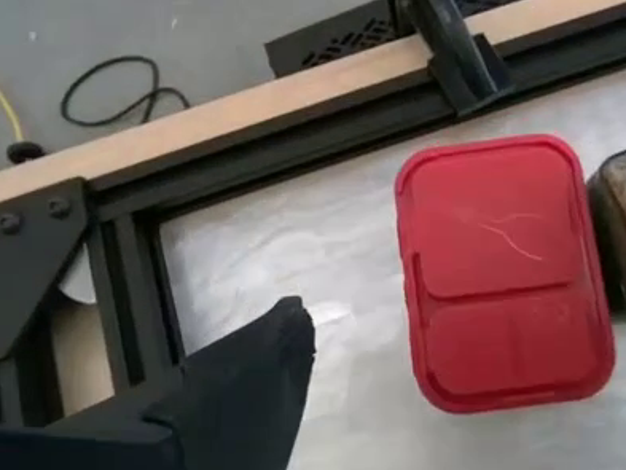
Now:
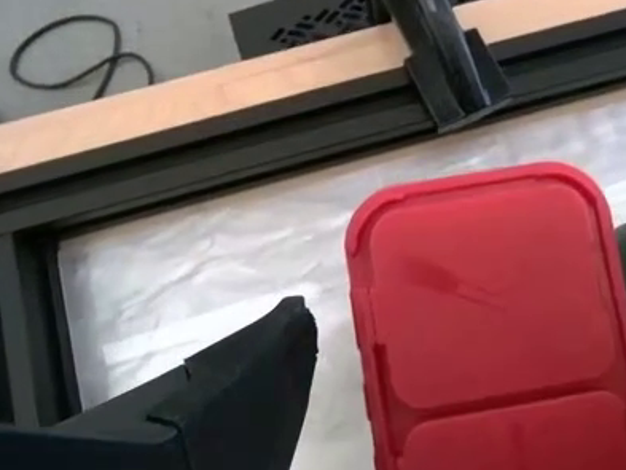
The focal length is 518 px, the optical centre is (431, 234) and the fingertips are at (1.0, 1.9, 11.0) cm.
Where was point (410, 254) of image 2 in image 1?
[440, 192]
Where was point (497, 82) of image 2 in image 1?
[503, 73]
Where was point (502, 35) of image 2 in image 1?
[505, 37]
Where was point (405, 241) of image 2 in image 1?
[437, 184]
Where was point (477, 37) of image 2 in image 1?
[484, 40]
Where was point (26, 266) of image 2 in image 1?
[140, 241]
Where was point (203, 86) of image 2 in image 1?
[261, 96]
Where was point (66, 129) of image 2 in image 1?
[162, 137]
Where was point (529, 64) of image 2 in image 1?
[530, 58]
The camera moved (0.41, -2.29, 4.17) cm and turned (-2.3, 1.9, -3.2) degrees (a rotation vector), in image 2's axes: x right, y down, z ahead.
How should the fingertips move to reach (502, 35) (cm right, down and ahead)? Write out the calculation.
Same point in image 1: (505, 37)
Lens distortion: small, but there's too little parallax to triangulate reliably
Estimated depth ≈ 17.9 cm
Right of the camera = (x - centre x) * depth / focal length = (502 - 431) * 17.9 / 518 = 2.5 cm
Down from the camera = (y - centre y) * depth / focal length = (35 - 234) * 17.9 / 518 = -6.9 cm
Offset = (right, down, depth) - fingertips = (2.5, -6.9, 17.9) - (1.0, 1.9, 11.0) = (1.5, -8.8, 6.9) cm
Would closing now pinch that exact spot? no
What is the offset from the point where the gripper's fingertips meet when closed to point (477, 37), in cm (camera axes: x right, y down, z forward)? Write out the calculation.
Same point in image 1: (484, 40)
Lens distortion: small
Without the rotation = (484, 40) rotated by (2.3, -1.9, 3.2) degrees = (479, 19)
Shift in y = 19 - 37 = -18 px
Pixels from centre = 19 - 234 = -215 px
Depth = (focal length * move down - pixels from centre * move ahead) / shift = (518 * (-2.29) - (-215) * 4.17) / (-18) = (-1186.22 - (-896.55)) / (-18) = -289.67 / (-18) = 16.1 cm
Right of the camera = (x - centre x) * depth / focal length = (477 - 431) * 16.1 / 518 = 1.4 cm
Down from the camera = (y - centre y) * depth / focal length = (37 - 234) * 16.1 / 518 = -6.1 cm
Offset = (right, down, depth) - fingertips = (1.4, -6.1, 16.1) - (1.0, 1.9, 11.0) = (0.4, -8.0, 5.1) cm
Would closing now pinch that exact spot? no
